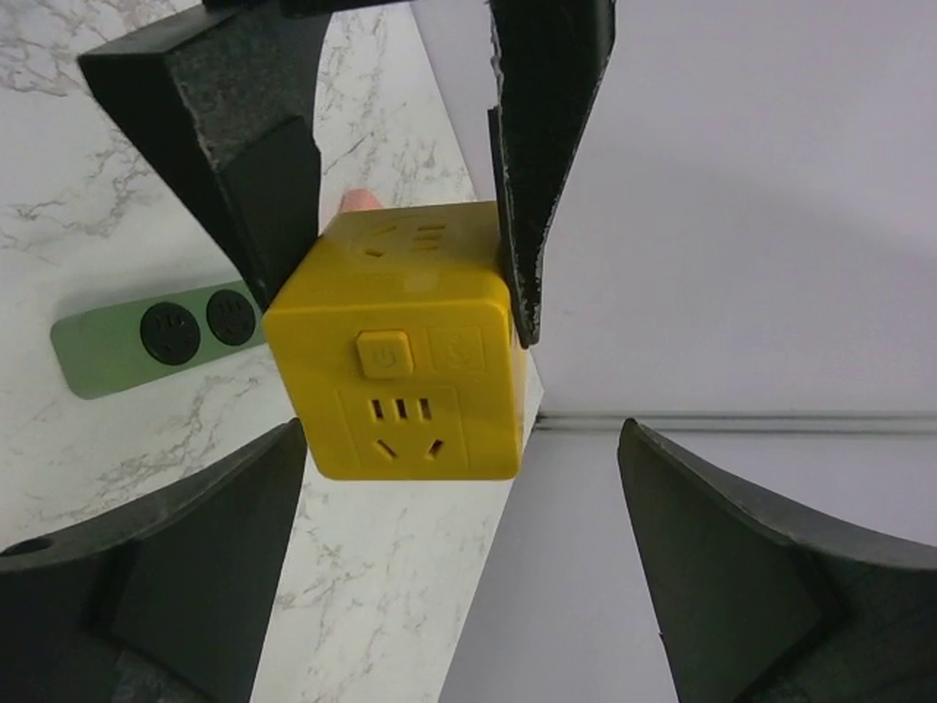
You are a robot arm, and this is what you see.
To bring the yellow cube plug into the middle of the view after focusing on the green two-hole socket block at 128,344, should I tell the operator to pan left or right? Answer: Right.
Which would a tape measure from the camera show a bigger reading for, the green two-hole socket block at 128,344 or the yellow cube plug? Answer: The green two-hole socket block.
First claim: the green two-hole socket block at 128,344 is closer to the camera than the yellow cube plug. Second claim: the yellow cube plug is closer to the camera than the green two-hole socket block at 128,344. Which should be accepted, the second claim or the first claim? Answer: The second claim.
Were the wrist camera rolled upside down about its lens axis, would the yellow cube plug show up to the left or right of the green two-hole socket block at 128,344? Answer: Left.
